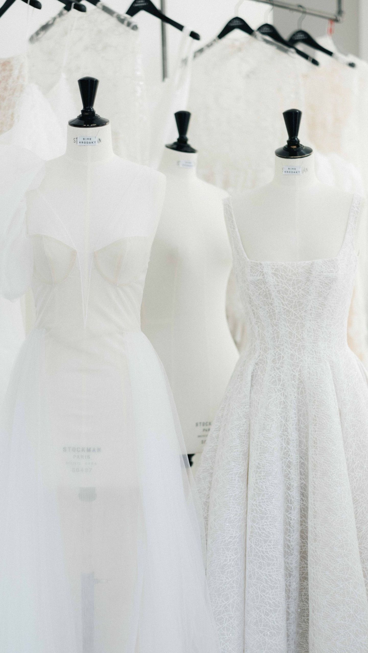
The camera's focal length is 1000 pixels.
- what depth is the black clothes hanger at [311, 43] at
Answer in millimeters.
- 3049 millimeters
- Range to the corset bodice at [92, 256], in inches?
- 84.4 inches
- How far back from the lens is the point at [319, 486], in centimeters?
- 219.5 centimeters
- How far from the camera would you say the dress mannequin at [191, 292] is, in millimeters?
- 2541 millimeters
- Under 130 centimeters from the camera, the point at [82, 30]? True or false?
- false
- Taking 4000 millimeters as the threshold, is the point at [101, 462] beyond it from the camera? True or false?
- false
